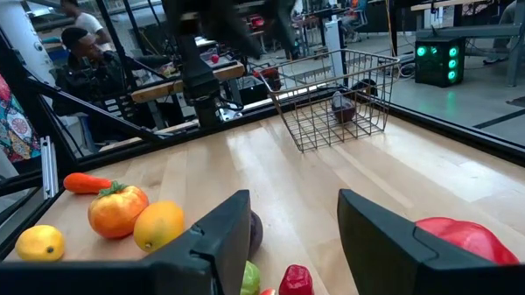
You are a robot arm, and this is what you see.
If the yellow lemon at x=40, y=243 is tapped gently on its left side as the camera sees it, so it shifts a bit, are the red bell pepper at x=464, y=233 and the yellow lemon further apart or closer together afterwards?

Closer together

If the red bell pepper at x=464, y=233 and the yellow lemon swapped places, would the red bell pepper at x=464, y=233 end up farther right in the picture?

No

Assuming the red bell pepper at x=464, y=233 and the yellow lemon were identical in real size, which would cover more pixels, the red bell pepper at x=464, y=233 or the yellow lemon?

The red bell pepper

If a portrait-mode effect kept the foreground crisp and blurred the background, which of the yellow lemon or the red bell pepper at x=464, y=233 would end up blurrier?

The yellow lemon

